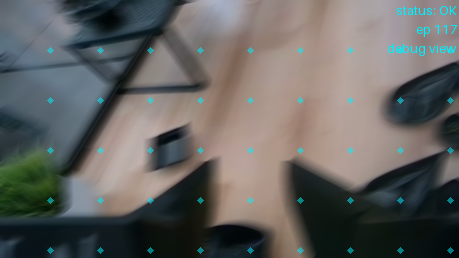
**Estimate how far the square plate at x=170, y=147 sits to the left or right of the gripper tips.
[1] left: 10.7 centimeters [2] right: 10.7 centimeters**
[1]

